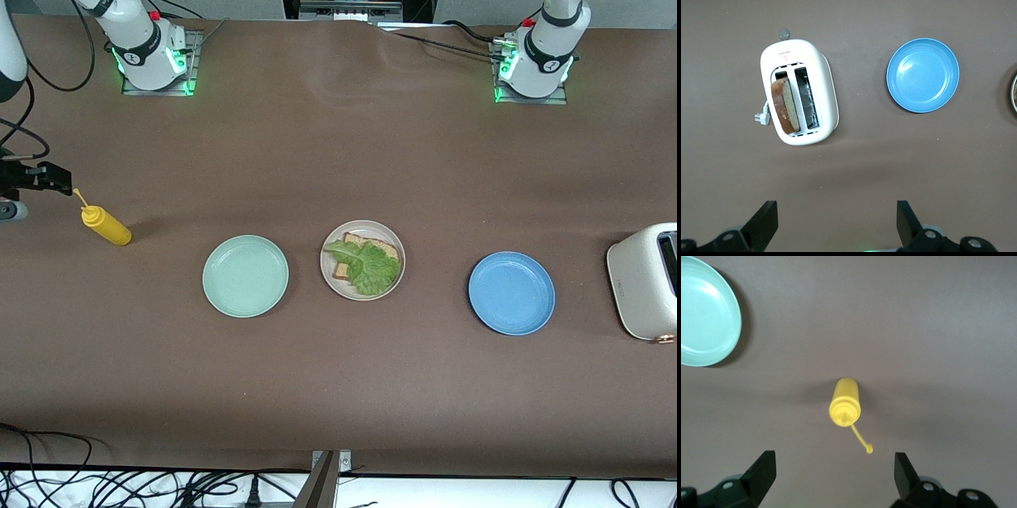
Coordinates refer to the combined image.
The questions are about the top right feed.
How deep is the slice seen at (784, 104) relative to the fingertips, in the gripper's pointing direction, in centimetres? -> 20.6 centimetres along the approach axis.
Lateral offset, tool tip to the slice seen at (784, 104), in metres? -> My estimate is 0.108 metres to the left.
